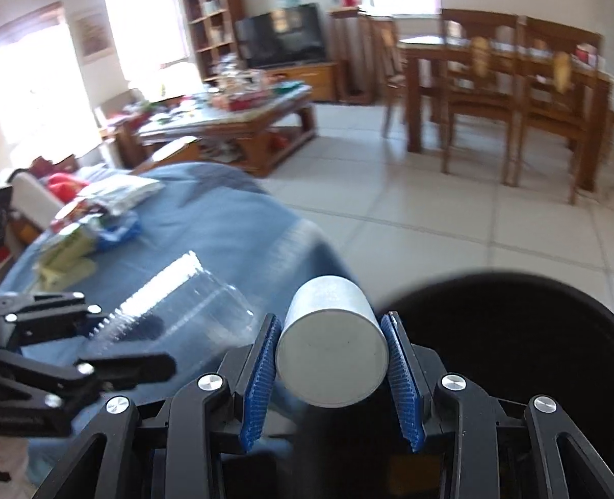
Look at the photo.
Question: closer one? the cluttered coffee table at 229,117 / the spot at 569,75
Answer: spot at 569,75

Question: Along the viewing direction, how far away is the white paper cup at 332,356? Use m. Number only.
Answer: 0.11

Question: Depth to the spot at 543,340, please. Use m. Number only.
Answer: 0.20

